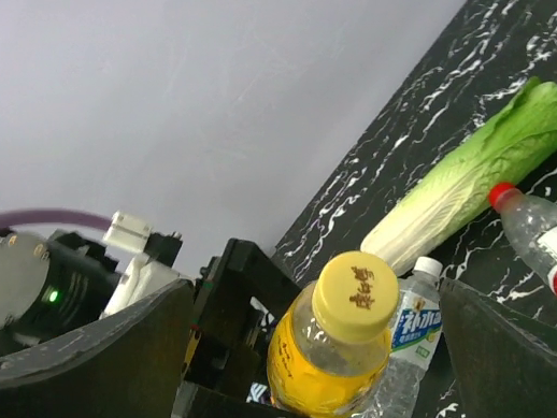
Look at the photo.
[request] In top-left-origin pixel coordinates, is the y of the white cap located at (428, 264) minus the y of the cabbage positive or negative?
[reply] Positive.
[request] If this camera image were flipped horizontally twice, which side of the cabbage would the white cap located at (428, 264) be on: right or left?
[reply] Left.
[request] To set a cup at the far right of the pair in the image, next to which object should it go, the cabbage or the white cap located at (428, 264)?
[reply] The cabbage.
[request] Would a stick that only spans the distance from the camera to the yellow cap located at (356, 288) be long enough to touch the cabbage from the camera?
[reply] No.
